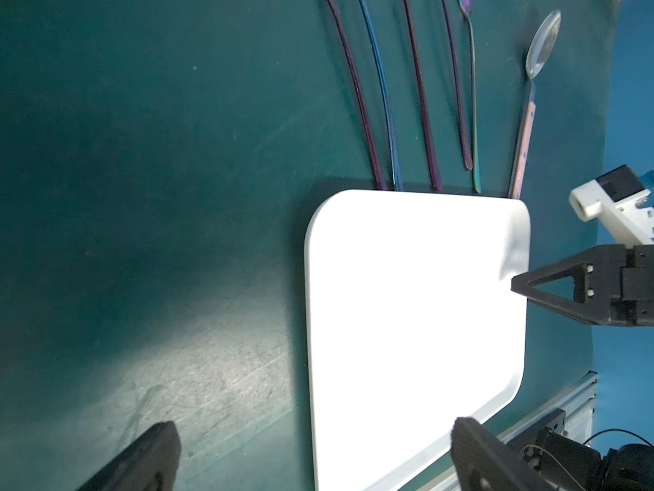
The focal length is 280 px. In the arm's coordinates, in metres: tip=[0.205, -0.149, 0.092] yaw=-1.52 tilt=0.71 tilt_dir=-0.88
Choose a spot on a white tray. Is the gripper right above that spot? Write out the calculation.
White tray: pixel (418, 314)
Where the gripper would land: (237, 339)
Offset right in the image ≈ 0.156 m
Offset up in the image ≈ -0.010 m, ignoring height (the point only appears above the landing spot because of the viewpoint)
Image right, in the arm's axes = (cos(yaw), sin(yaw)) = (cos(-1.52), sin(-1.52)) = (0.051, -0.999)
Image up, in the arm's axes = (-sin(yaw), cos(yaw)) = (0.999, 0.051)
Move = offset right × image right + offset up × image up = 0.156 × (0.051, -0.999) + (-0.010) × (0.999, 0.051) = (-0.002, -0.156) m
Goal = tip + move = (0.205, -0.149) + (-0.002, -0.156) = (0.203, -0.305) m
Distance to move = √((-0.002)² + (-0.156)²) = 0.156 m
Lined up (within 0.02 m)? 0.156 ≥ 0.02, so no
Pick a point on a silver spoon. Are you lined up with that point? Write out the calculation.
Silver spoon: pixel (544, 38)
Where the gripper would land: (237, 339)
Offset right in the image ≈ 0.348 m
Offset up in the image ≈ 0.259 m
Image right, in the arm's axes = (cos(yaw), sin(yaw)) = (cos(-1.52), sin(-1.52)) = (0.051, -0.999)
Image up, in the arm's axes = (-sin(yaw), cos(yaw)) = (0.999, 0.051)
Move = offset right × image right + offset up × image up = 0.348 × (0.051, -0.999) + 0.259 × (0.999, 0.051) = (0.276, -0.334) m
Goal = tip + move = (0.205, -0.149) + (0.276, -0.334) = (0.481, -0.483) m
Distance to move = √(0.276² + (-0.334)²) = 0.433 m
Lined up (within 0.02 m)? 0.433 ≥ 0.02, so no
